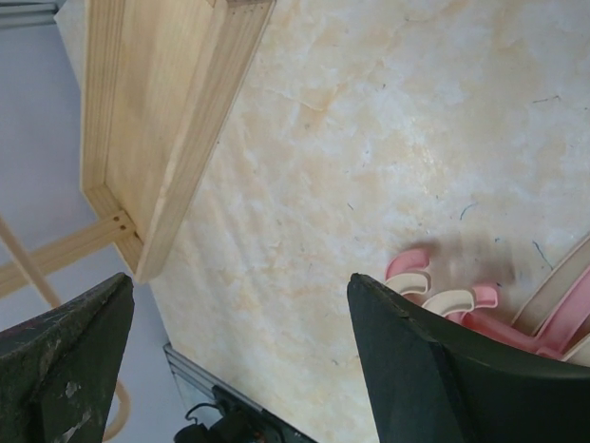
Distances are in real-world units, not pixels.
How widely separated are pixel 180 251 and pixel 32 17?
50.2 cm

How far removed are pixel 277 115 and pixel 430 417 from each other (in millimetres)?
345

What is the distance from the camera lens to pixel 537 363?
0.076 m

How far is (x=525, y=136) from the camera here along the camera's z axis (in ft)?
0.853

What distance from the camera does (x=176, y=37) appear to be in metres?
0.455

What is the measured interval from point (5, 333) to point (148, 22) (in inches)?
19.45

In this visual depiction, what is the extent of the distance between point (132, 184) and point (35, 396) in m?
0.677

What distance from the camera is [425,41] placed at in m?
0.279

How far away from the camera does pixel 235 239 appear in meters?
0.536

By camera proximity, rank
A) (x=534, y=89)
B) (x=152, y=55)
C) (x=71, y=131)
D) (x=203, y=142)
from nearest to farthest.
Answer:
(x=534, y=89), (x=203, y=142), (x=152, y=55), (x=71, y=131)

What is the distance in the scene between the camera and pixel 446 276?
336mm

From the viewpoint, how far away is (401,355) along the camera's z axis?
103 mm

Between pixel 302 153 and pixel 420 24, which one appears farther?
pixel 302 153

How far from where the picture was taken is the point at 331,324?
0.462m

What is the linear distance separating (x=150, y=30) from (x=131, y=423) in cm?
82.1

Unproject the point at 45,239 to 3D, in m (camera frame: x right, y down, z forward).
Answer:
(-0.478, 0.034, 0.739)

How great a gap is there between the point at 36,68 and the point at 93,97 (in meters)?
0.229

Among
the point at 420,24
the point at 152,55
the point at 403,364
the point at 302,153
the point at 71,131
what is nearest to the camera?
the point at 403,364

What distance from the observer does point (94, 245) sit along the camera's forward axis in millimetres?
720

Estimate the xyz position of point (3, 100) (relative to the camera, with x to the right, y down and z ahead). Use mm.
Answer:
(-521, -217, 681)

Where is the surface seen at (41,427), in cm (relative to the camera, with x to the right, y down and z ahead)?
(-5.0, 4.1, 7.6)

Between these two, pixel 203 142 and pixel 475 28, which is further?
pixel 203 142

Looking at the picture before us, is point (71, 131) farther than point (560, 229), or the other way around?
point (71, 131)
